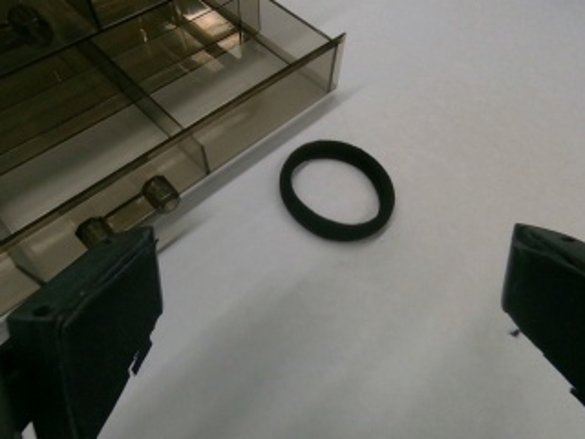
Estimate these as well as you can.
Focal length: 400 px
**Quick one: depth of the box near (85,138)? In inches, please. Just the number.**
6.8

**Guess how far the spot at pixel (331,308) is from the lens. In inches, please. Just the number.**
5.6

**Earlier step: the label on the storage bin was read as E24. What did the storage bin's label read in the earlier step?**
E24

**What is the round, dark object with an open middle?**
A black ring

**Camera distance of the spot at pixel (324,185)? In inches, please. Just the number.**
6.7

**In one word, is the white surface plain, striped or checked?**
Plain

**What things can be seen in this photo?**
A black ring and a see-through tinted plastic container on a white surface, with two dark gripper jaws at the edges.

